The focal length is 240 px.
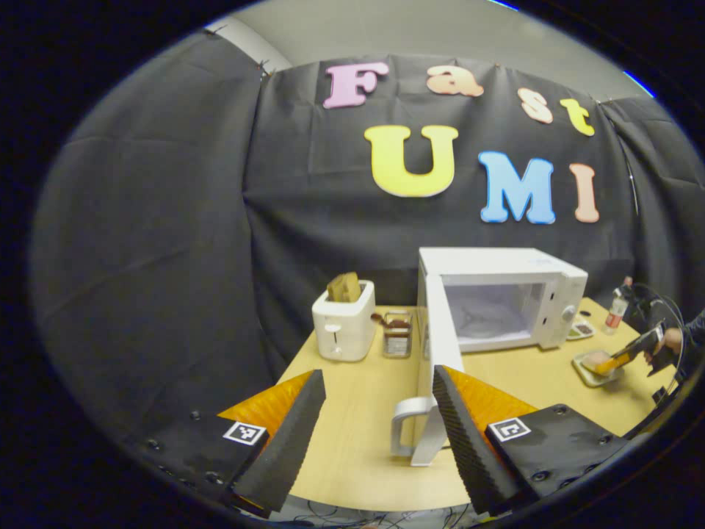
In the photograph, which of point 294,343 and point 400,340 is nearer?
point 400,340

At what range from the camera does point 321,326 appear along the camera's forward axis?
1.842ft

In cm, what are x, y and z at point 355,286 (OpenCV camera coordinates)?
(0.6, 6.7, 63.7)

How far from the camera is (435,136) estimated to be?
71.6 cm

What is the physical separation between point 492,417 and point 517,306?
2.274 ft

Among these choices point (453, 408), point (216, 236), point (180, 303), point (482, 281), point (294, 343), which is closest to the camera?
point (453, 408)

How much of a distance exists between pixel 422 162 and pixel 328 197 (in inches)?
14.72

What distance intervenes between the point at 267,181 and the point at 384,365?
80.9 cm

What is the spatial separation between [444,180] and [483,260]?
1.245ft

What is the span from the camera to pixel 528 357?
18.33 inches

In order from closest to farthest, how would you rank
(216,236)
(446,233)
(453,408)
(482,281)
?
1. (453,408)
2. (482,281)
3. (216,236)
4. (446,233)

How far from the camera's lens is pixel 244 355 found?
0.786m

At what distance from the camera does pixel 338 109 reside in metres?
0.747

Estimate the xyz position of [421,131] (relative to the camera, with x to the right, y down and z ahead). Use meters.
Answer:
(0.243, -0.572, 0.721)

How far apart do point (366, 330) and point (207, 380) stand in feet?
1.956

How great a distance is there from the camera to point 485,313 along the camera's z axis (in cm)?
67.1

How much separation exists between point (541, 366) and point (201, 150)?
1.249 m

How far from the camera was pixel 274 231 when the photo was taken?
2.834 ft

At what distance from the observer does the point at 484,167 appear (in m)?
0.713

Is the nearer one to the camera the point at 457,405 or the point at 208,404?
the point at 457,405

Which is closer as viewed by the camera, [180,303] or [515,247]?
[180,303]

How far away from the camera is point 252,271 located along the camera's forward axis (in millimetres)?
896

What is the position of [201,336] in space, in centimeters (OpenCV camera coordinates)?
(-49.7, 25.5, 61.5)
